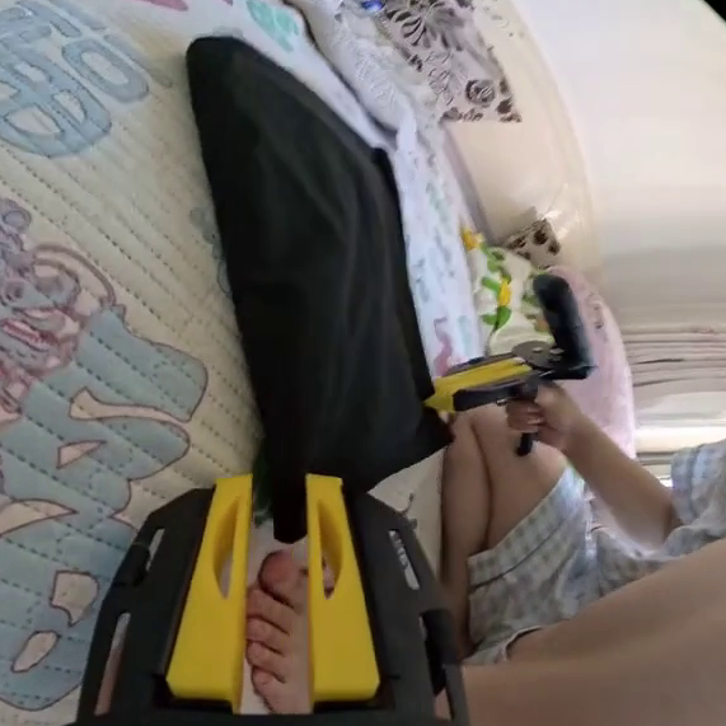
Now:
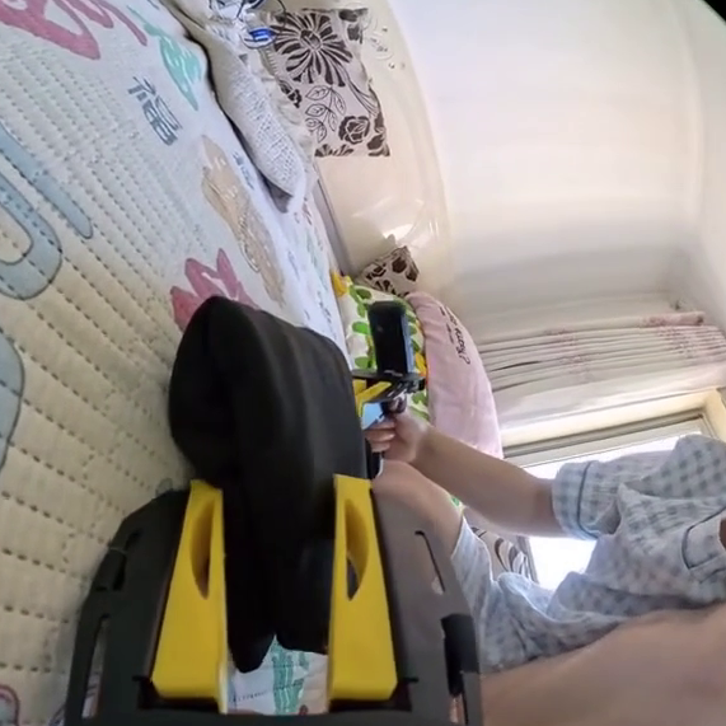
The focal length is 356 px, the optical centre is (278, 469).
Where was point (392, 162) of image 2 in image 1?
[524, 128]
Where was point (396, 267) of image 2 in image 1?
[537, 239]
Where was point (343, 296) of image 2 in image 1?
[473, 251]
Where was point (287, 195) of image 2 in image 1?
[394, 131]
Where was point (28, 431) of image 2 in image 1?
[107, 143]
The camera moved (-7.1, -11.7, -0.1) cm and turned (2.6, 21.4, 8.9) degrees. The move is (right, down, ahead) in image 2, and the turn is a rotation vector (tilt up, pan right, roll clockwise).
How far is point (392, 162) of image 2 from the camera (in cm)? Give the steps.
In image 1: (524, 128)
Lens distortion: too large to triangulate
Depth ≈ 109.6 cm
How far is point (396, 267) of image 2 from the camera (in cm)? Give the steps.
In image 1: (537, 239)
Lens distortion: too large to triangulate
Depth ≈ 137.5 cm
